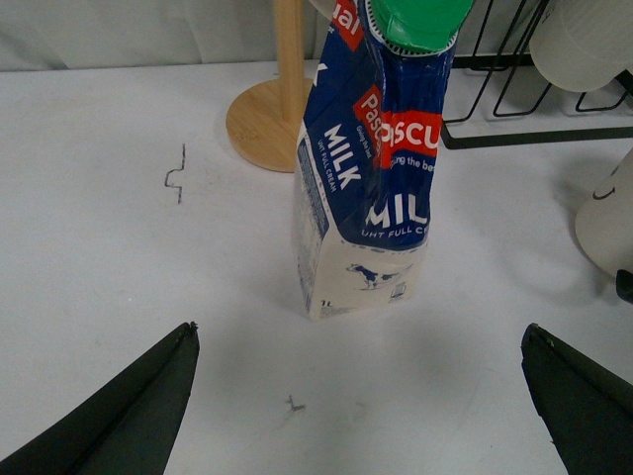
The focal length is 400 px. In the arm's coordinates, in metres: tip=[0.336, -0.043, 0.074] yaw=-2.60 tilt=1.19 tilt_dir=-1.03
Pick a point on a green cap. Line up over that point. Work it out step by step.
Green cap: pixel (418, 25)
Where the gripper would land: (323, 449)
Error right in the picture ≈ 0.019 m
Error up in the picture ≈ 0.073 m
Picture right, in the arm's axes = (cos(yaw), sin(yaw)) = (cos(-2.60), sin(-2.60)) = (-0.857, -0.516)
Picture up, in the arm's axes = (-sin(yaw), cos(yaw)) = (0.516, -0.857)
Move = error right × picture right + error up × picture up = 0.019 × (-0.857, -0.516) + 0.073 × (0.516, -0.857) = (0.021, -0.072) m
New position = tip + move = (0.336, -0.043) + (0.021, -0.072) = (0.357, -0.115) m
Distance to move = √(0.021² + (-0.072)²) = 0.075 m
Lined up to begin with (within 0.02 m)? 0.075 ≥ 0.02, so no
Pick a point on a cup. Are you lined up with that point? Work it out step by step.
Cup: pixel (581, 44)
Where the gripper would land: (323, 449)
Error right in the picture ≈ 0.184 m
Error up in the picture ≈ 0.246 m
Picture right, in the arm's axes = (cos(yaw), sin(yaw)) = (cos(-2.60), sin(-2.60)) = (-0.857, -0.516)
Picture up, in the arm's axes = (-sin(yaw), cos(yaw)) = (0.516, -0.857)
Move = error right × picture right + error up × picture up = 0.184 × (-0.857, -0.516) + 0.246 × (0.516, -0.857) = (-0.031, -0.306) m
New position = tip + move = (0.336, -0.043) + (-0.031, -0.306) = (0.305, -0.349) m
Distance to move = √((-0.031)² + (-0.306)²) = 0.308 m
Lined up (within 0.02 m)? 0.308 ≥ 0.02, so no
